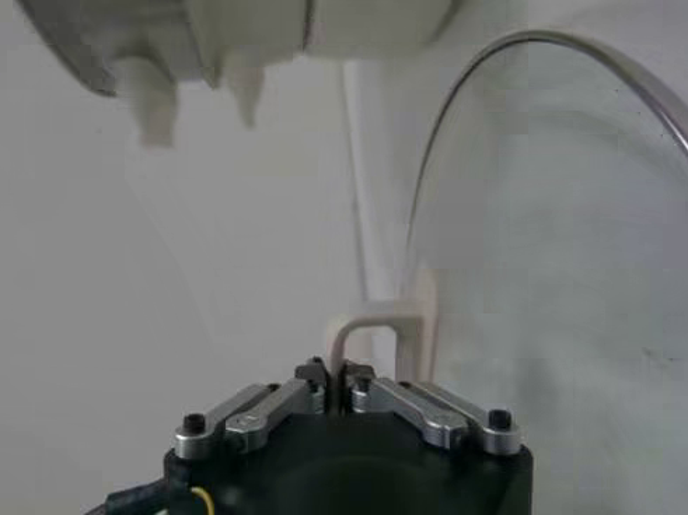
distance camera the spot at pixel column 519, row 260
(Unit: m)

I'd say 0.25 m.

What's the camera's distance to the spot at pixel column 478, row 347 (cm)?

Estimated at 31 cm.

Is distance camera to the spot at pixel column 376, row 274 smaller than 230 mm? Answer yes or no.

No

